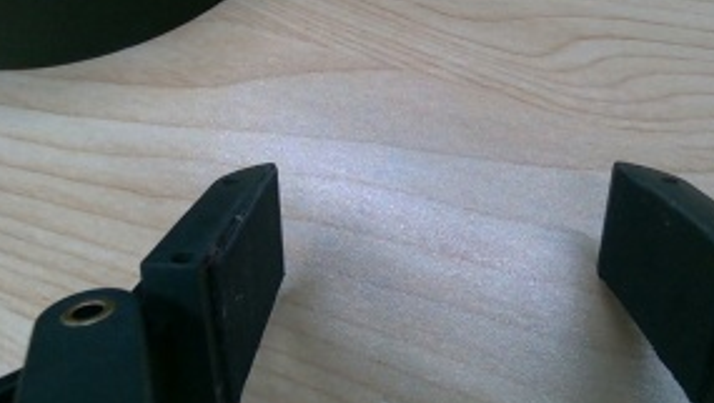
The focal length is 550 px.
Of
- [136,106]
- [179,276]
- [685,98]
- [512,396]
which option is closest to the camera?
[179,276]

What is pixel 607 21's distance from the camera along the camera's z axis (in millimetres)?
130

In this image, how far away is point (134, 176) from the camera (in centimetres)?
12.7

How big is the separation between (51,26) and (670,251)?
141 millimetres

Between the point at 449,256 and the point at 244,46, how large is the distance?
0.08 metres

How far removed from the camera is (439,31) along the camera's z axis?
0.14 meters

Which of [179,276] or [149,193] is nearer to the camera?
[179,276]

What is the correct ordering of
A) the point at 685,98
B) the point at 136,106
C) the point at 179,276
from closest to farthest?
the point at 179,276 < the point at 685,98 < the point at 136,106

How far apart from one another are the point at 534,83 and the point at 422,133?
0.03m

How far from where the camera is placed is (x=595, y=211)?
107mm

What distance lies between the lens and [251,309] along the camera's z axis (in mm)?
79

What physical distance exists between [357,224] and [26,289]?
0.227 feet

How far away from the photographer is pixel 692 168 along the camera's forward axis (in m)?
0.11

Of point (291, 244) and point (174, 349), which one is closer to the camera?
point (174, 349)

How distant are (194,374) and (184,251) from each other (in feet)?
0.05

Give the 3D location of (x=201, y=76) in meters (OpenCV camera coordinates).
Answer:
(-0.039, -0.031, 0.138)

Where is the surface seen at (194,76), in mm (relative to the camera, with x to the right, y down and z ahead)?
(-41, -32, 139)

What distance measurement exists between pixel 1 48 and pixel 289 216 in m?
0.09

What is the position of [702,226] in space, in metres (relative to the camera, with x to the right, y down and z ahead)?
(0.043, 0.003, 0.065)

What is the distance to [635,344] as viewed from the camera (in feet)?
0.31

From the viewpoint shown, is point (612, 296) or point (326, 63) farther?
point (326, 63)

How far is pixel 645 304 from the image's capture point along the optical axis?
0.08 metres

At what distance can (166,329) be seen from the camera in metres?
0.07
